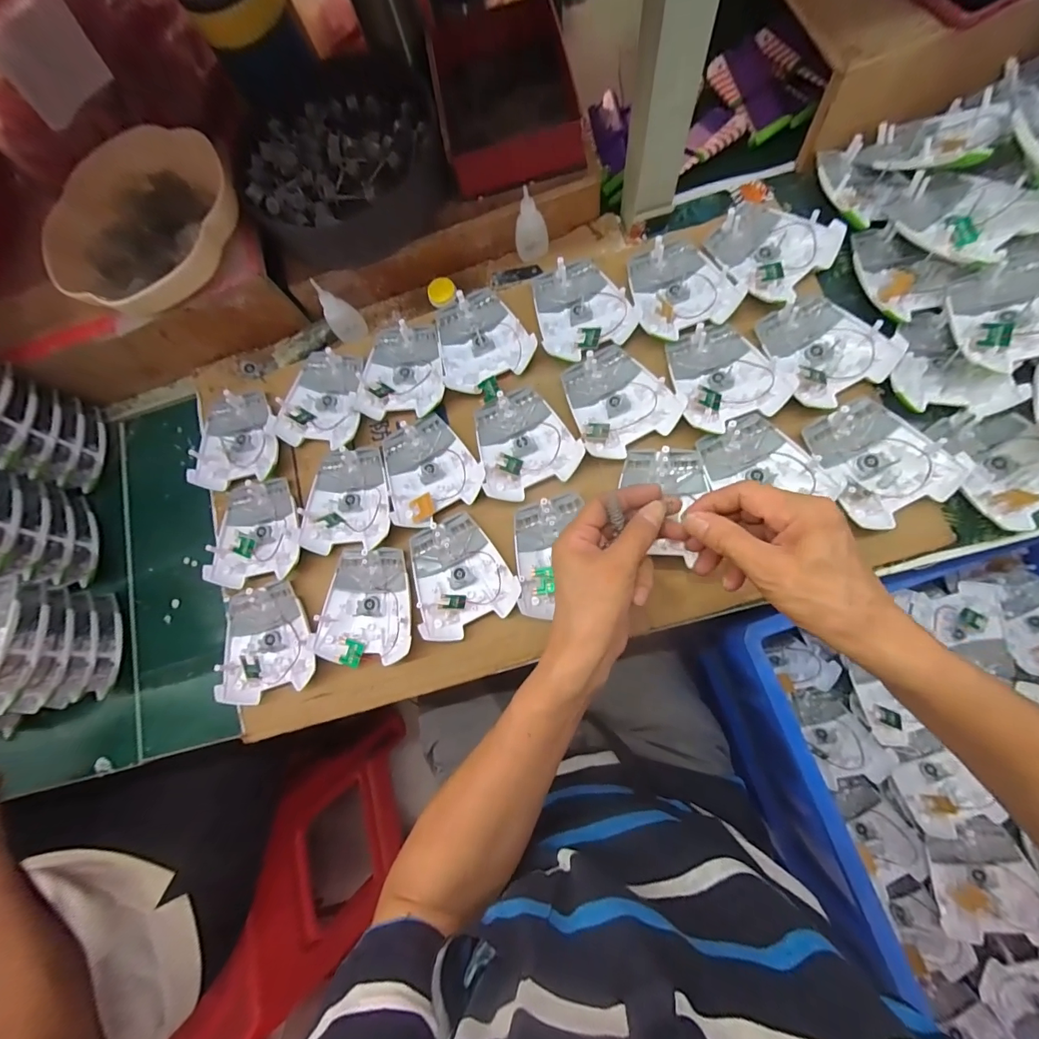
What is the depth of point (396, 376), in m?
0.461
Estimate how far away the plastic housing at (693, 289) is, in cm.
44.4
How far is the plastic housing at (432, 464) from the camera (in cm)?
44.6
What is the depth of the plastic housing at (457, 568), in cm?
42.0
